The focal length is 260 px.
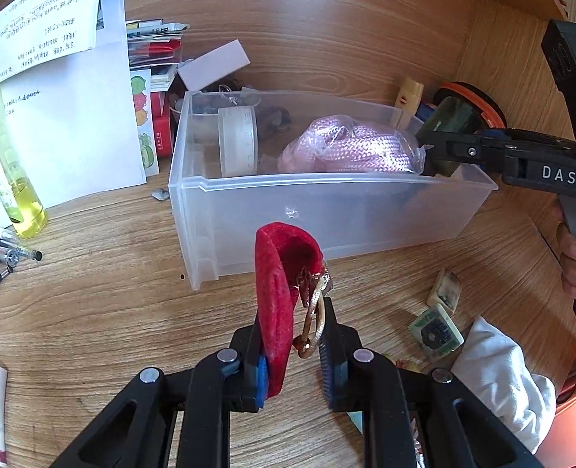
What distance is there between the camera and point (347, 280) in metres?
0.178

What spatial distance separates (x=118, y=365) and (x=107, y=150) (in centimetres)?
17.9

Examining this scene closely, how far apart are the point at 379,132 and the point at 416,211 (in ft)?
0.225

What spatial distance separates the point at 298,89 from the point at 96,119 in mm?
275

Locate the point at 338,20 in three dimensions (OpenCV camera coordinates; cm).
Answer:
(6.8, -30.3, 26.7)

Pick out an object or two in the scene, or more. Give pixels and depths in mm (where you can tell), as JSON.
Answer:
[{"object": "white round tin", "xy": [237, 142], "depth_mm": 185}, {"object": "white cloth", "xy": [503, 373]}, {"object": "clear plastic bin", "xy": [338, 217]}, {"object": "red velvet pouch", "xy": [275, 297], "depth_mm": 79}, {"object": "bag", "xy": [351, 146], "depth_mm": 119}]

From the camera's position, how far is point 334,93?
0.359m

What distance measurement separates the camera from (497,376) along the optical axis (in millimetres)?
85

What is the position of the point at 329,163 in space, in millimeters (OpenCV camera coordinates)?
(20, -35, 121)

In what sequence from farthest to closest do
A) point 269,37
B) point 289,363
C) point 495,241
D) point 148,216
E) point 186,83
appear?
point 269,37, point 495,241, point 186,83, point 148,216, point 289,363

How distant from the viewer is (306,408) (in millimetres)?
116

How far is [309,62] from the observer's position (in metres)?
0.308

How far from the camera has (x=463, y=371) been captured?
0.106 meters

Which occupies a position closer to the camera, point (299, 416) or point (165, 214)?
point (299, 416)

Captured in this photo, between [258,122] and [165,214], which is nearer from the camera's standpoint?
[165,214]

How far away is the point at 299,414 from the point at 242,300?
0.078m

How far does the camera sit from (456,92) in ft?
1.089

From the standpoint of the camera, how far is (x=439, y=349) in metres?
0.133
